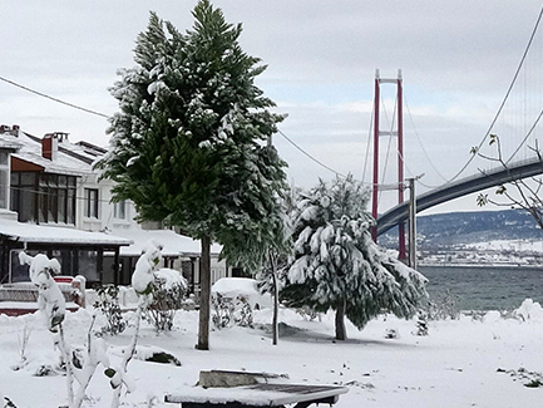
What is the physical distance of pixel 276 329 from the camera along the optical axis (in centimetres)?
2463

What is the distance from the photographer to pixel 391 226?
2255 inches

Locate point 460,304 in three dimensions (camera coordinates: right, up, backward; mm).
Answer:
(10587, -5591, -70537)

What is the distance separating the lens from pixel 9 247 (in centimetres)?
3906

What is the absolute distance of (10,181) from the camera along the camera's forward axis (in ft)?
138

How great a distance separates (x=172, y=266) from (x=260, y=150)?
20.8 meters

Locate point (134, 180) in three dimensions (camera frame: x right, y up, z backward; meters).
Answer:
(-2.27, 0.41, -21.43)

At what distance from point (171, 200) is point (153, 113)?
4.75 ft

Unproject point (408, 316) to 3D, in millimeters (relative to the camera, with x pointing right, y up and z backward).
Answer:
(3084, -2529, -28517)

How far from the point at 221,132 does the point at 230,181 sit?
3.22 ft

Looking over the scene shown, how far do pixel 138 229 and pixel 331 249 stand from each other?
2381cm

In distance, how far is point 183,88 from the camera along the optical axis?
21.2 meters

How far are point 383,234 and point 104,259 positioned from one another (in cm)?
1678

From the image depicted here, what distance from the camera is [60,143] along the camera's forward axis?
54.5 meters

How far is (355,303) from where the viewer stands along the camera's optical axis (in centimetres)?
2707

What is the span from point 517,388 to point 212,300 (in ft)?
43.5

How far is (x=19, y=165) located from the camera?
43.1 m

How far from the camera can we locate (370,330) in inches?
1285
